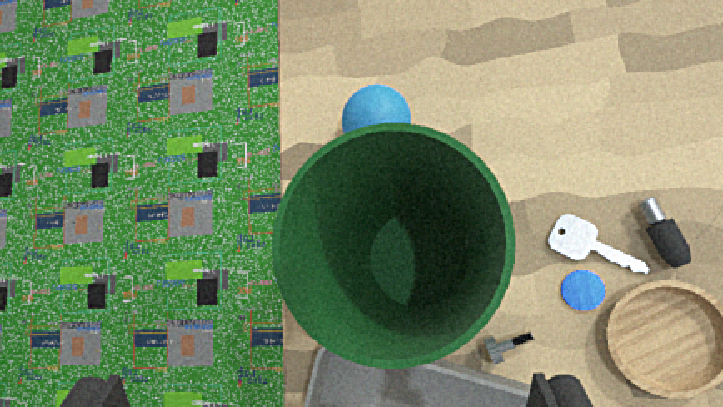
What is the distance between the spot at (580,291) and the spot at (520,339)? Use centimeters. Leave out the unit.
4
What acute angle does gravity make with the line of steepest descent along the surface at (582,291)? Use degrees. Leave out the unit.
90
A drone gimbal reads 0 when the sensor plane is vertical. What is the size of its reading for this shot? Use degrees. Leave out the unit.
74
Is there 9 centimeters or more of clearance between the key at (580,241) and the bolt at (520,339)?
No.
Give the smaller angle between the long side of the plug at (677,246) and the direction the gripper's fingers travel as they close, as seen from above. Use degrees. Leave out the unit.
67
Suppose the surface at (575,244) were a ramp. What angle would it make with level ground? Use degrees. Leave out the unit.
0
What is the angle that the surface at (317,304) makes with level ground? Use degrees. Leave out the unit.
83
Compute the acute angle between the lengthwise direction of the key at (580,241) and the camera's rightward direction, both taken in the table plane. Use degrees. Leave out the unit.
28
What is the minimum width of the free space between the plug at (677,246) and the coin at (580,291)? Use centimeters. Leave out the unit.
3
